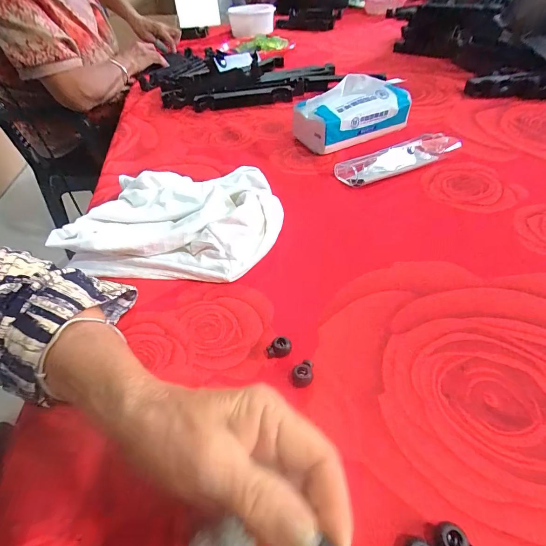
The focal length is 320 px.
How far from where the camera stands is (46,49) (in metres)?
0.602

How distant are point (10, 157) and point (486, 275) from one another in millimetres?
1885

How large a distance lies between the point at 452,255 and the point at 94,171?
2.910 feet

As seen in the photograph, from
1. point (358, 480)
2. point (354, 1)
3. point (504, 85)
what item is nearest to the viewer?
point (358, 480)

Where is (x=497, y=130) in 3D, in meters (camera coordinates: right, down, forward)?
(0.329, -0.209, 0.476)

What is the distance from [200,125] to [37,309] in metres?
0.472

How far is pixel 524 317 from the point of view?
0.828 ft

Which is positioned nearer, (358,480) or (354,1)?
(358,480)

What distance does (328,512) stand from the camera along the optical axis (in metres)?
0.136

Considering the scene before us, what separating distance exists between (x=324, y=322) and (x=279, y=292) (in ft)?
0.171

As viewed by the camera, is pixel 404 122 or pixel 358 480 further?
pixel 404 122

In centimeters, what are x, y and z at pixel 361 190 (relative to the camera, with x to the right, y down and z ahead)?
(10.9, -10.1, 39.8)

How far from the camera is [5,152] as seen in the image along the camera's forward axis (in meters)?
1.430

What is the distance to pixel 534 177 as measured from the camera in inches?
14.94

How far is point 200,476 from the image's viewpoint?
0.139 metres

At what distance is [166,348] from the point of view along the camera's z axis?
0.269 meters

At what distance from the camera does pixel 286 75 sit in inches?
26.73

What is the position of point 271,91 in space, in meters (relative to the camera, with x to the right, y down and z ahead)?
(-0.003, -0.362, 0.646)

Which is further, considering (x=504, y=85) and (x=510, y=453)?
(x=504, y=85)

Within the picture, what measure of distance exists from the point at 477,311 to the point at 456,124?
1.200 feet

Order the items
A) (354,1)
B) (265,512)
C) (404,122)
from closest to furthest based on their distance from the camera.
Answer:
(265,512) → (404,122) → (354,1)

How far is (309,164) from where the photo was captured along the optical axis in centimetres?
45.7

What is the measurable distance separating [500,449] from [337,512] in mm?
125
